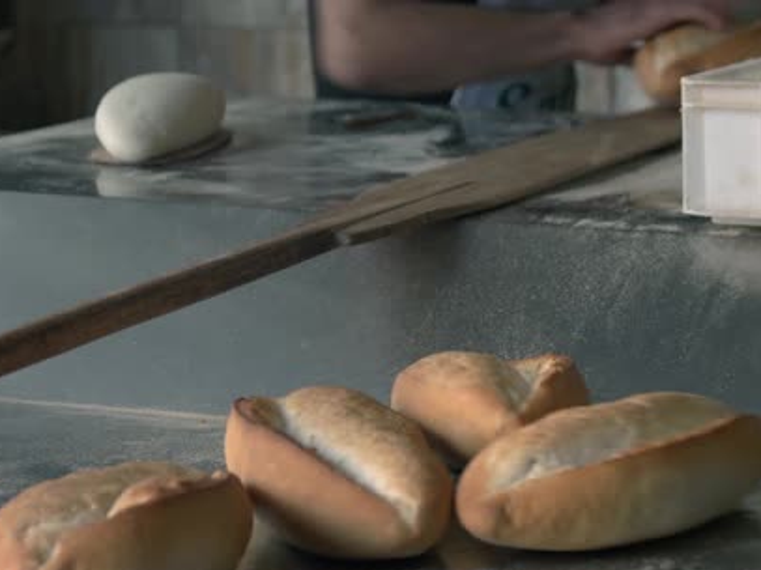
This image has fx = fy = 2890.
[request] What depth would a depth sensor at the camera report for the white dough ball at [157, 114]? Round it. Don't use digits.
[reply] three hundred ten centimetres
